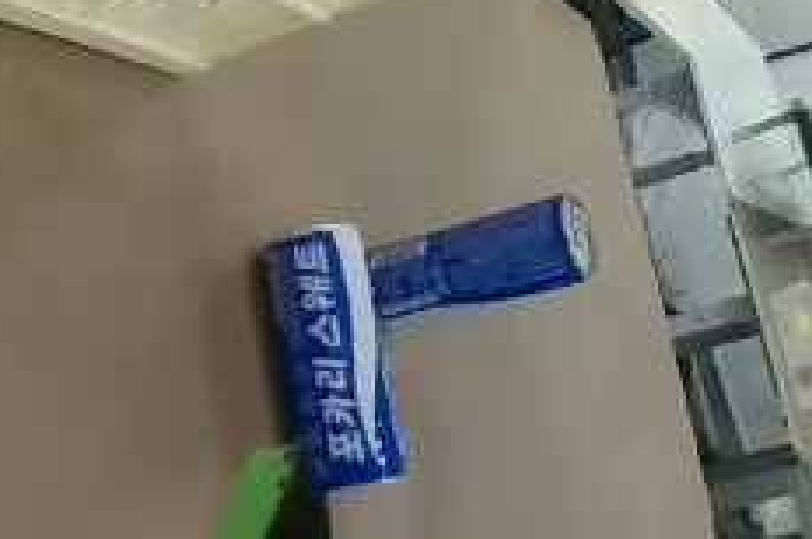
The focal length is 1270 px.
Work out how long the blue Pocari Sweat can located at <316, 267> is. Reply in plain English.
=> About 12.6 cm.
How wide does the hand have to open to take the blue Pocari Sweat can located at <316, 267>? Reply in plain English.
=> Looks like 4.9 cm.
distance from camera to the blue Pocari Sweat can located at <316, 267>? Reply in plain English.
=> Close to 61.2 cm.
